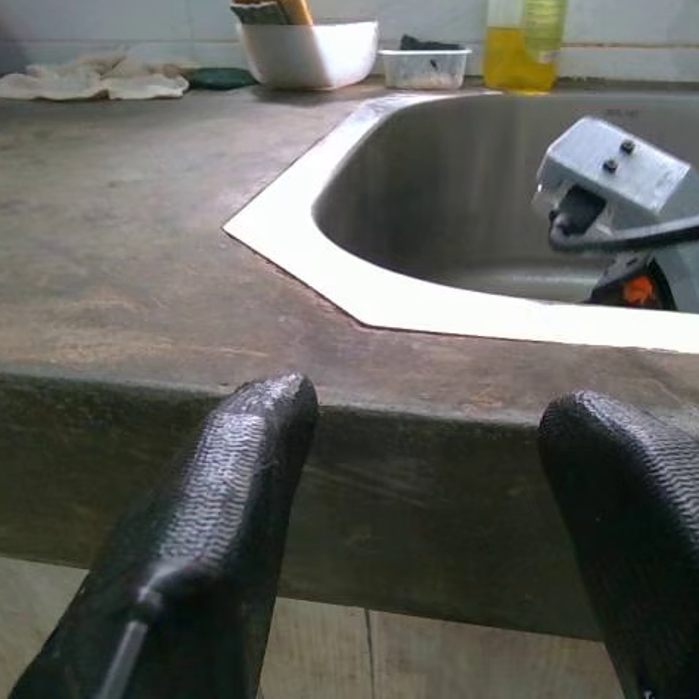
What would the bowl at column 329, row 56 measure tip to tip in cm?

11.4

Checking: how far is the bowl at column 329, row 56 from my camera right now in cm?

51.8

